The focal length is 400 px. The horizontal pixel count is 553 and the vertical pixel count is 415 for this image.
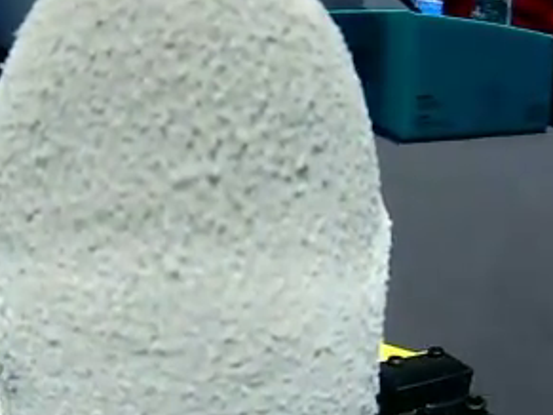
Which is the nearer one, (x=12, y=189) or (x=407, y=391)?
(x=12, y=189)

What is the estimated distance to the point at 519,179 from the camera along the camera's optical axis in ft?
1.111

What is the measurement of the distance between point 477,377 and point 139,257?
0.154m

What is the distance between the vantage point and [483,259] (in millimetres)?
222

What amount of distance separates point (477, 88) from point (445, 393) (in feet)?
1.476

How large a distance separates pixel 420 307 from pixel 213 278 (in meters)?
0.162

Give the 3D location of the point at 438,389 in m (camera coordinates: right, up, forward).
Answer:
(0.036, -0.038, 0.075)

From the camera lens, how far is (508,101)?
45.8 centimetres

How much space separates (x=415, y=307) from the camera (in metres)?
0.186

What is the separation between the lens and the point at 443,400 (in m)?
0.075

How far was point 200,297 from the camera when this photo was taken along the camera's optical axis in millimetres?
50

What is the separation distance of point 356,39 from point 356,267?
1.570ft

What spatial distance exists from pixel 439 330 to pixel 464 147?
315 mm

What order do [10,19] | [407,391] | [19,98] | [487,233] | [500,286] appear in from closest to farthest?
1. [19,98]
2. [407,391]
3. [500,286]
4. [487,233]
5. [10,19]

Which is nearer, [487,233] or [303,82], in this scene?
[303,82]

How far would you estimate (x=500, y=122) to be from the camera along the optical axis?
1.533ft

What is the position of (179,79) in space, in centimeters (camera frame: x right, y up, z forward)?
(-1.2, 1.6, 4.8)

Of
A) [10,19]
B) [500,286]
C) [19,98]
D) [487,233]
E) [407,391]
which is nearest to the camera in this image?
[19,98]

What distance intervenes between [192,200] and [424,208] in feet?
0.867

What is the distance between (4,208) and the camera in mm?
48

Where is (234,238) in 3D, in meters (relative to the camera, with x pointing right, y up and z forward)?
(-0.005, -0.004, 0.052)

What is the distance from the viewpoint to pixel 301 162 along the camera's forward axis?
54 mm

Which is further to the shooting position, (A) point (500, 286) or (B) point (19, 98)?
(A) point (500, 286)
